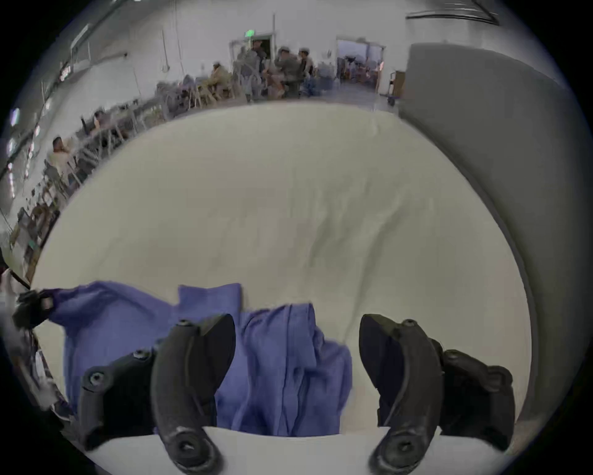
What distance is the point at (426, 199) from the camera at?
303 mm
what's the gap in depth from the point at (384, 162) to the point at (282, 129)
118 mm
Is the point at (395, 139) farther from the camera than the point at (340, 114), or is it the other way around?
The point at (340, 114)
